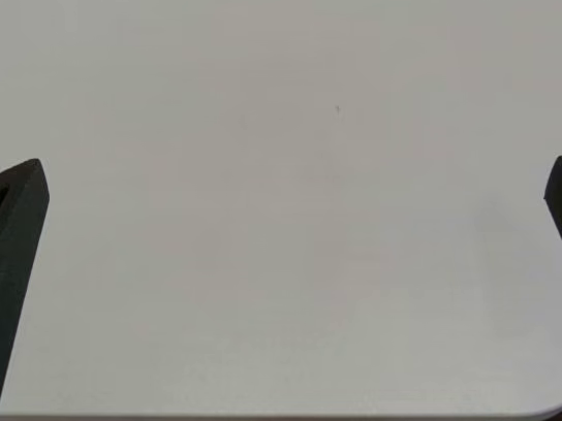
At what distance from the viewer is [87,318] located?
305 millimetres

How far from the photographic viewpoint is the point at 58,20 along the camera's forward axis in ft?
1.359

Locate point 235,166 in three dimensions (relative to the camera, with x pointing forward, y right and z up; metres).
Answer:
(0.347, -0.024, 0.023)

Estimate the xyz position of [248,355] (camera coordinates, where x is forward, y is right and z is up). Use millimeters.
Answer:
(292, -15, -63)

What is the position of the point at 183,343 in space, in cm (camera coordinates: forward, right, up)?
(29.7, -4.4, -5.9)

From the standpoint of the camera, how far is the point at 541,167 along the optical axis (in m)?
0.337

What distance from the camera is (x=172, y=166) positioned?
13.74 inches

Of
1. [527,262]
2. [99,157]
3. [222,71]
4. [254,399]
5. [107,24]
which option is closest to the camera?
[254,399]

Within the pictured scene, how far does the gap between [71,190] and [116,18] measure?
0.129 m

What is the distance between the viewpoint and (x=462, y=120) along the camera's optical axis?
35.5 cm

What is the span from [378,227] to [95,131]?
163 mm

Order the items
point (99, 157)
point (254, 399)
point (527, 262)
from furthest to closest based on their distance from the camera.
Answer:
point (99, 157) → point (527, 262) → point (254, 399)

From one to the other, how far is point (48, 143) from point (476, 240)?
9.06 inches

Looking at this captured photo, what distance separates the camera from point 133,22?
409mm

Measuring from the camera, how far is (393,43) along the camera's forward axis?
38.8cm

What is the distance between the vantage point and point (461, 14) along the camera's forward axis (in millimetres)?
397

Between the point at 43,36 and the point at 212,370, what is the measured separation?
24.3cm

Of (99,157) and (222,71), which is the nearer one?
(99,157)

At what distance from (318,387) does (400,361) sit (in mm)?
37

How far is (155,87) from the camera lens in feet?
1.246

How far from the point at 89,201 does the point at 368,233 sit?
0.466 feet

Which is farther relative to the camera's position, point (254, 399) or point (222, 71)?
point (222, 71)

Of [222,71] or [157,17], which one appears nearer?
[222,71]
